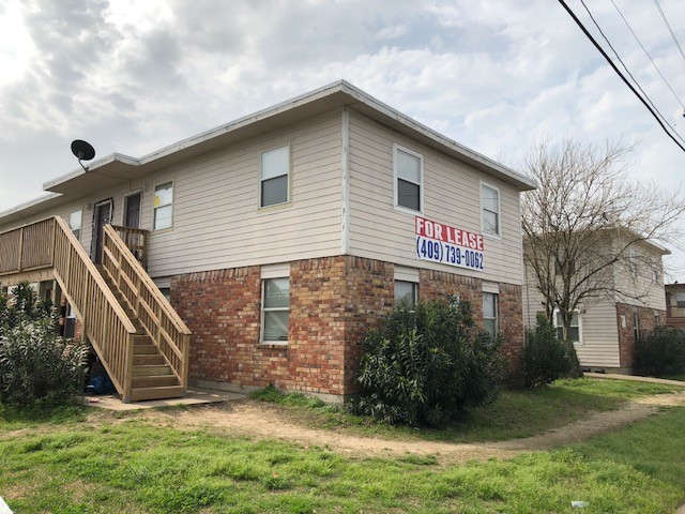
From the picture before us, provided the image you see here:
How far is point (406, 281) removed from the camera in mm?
11781

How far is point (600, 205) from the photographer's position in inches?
762

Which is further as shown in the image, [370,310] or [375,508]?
[370,310]

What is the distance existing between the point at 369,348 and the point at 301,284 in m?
2.01

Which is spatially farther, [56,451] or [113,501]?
[56,451]

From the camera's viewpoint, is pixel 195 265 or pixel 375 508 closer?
pixel 375 508

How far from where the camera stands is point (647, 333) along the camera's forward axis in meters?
25.2

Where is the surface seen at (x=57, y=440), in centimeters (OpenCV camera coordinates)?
(-343, 221, 663)

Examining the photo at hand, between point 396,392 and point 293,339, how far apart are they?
8.28 ft

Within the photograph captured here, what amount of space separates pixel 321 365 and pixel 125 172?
28.0ft

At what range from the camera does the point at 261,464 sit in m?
5.98

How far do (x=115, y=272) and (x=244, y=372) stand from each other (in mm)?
4179

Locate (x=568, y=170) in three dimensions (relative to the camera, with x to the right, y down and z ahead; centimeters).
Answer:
(809, -308, 1973)

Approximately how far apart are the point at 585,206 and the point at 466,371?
12730 mm

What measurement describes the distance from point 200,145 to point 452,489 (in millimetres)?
9851

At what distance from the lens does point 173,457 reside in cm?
599

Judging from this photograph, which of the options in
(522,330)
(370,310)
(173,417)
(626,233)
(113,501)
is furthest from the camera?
(626,233)

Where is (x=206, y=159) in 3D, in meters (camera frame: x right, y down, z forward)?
(-3.34, -2.39, 13.49)

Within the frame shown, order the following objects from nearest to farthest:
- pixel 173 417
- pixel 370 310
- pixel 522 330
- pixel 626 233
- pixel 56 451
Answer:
pixel 56 451
pixel 173 417
pixel 370 310
pixel 522 330
pixel 626 233

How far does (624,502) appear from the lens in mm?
5637

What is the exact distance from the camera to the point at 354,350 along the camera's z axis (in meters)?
10.1

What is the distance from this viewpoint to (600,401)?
557 inches

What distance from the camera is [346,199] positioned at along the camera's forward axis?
408 inches
